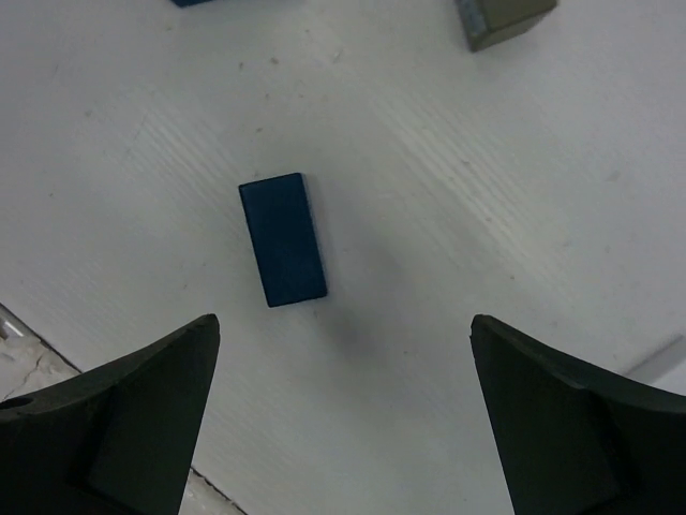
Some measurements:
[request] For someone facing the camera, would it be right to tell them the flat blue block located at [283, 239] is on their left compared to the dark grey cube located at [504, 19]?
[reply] No.
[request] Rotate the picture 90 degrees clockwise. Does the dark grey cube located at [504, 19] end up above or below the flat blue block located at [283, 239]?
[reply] Below.
